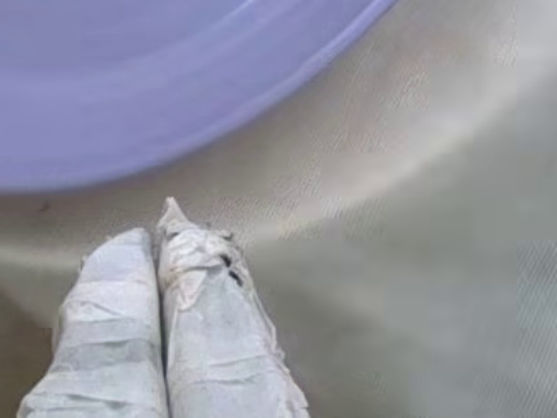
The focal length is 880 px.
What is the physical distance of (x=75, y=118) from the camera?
196 mm

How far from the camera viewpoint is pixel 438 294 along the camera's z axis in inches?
7.53

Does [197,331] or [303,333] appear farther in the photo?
[303,333]

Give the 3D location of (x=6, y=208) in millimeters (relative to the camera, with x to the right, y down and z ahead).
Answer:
(-64, -1, 200)

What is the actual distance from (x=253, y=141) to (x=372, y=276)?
0.123 ft

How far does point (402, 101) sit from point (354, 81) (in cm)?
1.0

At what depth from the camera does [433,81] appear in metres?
0.18

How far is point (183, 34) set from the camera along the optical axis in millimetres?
199

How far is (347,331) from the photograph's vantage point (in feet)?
0.65

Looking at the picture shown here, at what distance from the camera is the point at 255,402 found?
98 mm

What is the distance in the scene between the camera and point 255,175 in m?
0.19

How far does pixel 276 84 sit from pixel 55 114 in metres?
0.06

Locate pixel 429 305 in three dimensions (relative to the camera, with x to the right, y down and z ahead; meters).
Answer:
(0.030, 0.020, 0.192)

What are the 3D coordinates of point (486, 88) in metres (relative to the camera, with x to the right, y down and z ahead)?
(0.038, -0.022, 0.183)

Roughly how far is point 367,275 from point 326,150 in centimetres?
2.7

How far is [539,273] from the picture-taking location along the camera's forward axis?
18.7cm

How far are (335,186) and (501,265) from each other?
0.04 m

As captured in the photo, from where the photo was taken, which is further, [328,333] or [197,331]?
[328,333]

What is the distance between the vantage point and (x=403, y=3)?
0.618 feet

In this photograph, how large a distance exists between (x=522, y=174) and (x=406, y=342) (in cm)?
4.1

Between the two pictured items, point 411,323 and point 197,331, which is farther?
point 411,323
